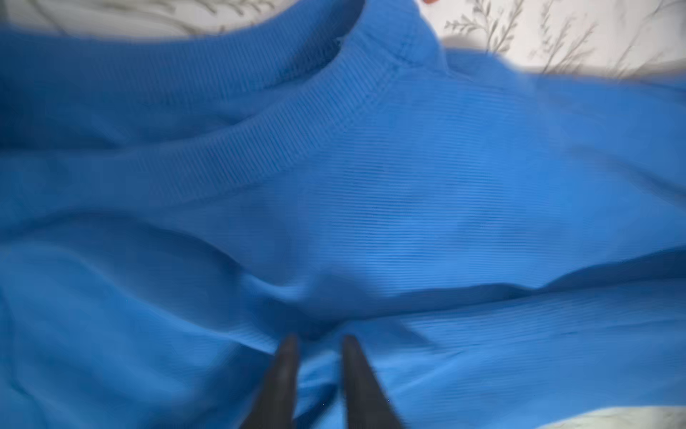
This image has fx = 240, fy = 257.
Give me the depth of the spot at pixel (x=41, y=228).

Looks like 9.6 cm.

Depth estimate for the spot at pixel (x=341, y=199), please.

Around 10.9 cm.

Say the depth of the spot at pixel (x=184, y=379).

Close to 11.9 cm.

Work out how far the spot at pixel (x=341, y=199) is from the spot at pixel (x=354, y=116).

3.4 cm

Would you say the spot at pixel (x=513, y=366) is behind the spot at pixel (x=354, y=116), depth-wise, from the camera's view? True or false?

true

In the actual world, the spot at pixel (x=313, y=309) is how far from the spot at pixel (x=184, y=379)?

Straight line: 7.2 cm.

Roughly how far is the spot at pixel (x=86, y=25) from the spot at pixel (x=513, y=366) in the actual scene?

That's roughly 25.8 cm.

